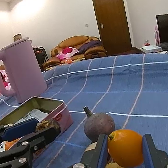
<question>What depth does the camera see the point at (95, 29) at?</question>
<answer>Approx. 4.190 m</answer>
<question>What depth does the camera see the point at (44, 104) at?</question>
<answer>Approx. 0.370 m</answer>
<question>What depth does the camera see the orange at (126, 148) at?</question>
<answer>Approx. 0.105 m</answer>
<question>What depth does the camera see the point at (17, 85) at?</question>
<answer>Approx. 0.507 m</answer>
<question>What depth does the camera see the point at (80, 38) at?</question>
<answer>Approx. 3.978 m</answer>
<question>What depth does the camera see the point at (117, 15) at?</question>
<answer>Approx. 4.029 m</answer>
